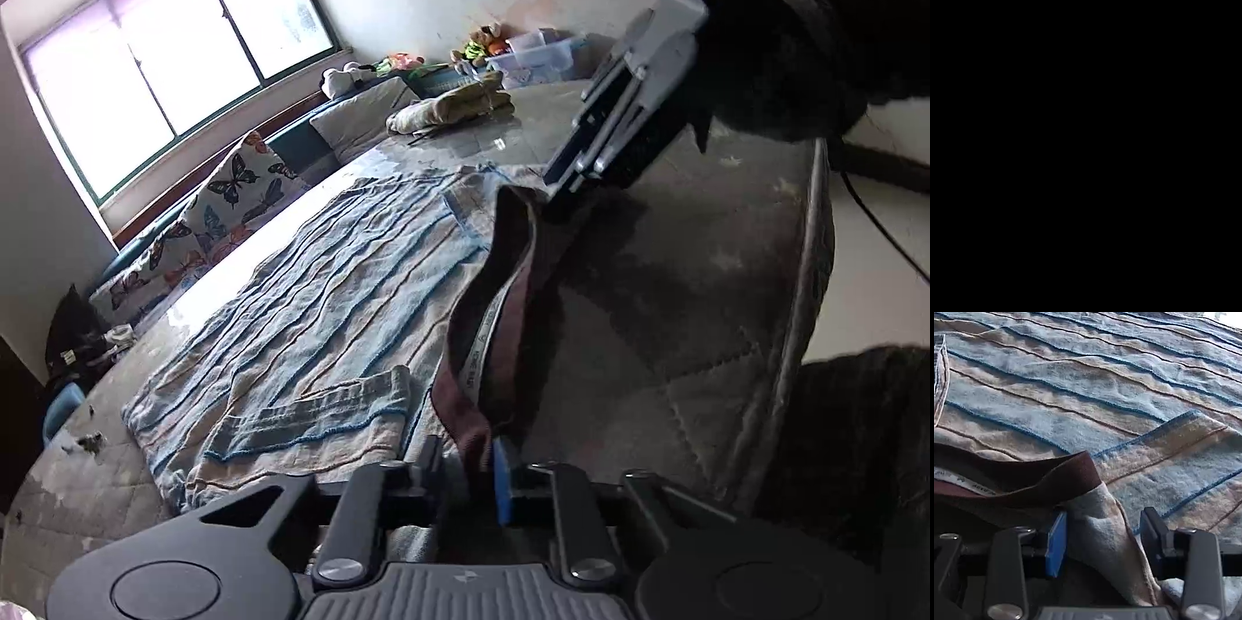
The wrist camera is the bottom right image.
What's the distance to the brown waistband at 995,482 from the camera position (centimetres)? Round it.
18 centimetres
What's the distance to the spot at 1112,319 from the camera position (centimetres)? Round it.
39 centimetres
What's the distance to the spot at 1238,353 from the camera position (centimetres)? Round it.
35 centimetres
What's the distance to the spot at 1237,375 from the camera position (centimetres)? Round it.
32 centimetres
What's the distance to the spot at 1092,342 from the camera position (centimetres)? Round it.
35 centimetres
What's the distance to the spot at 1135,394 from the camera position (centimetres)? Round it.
28 centimetres
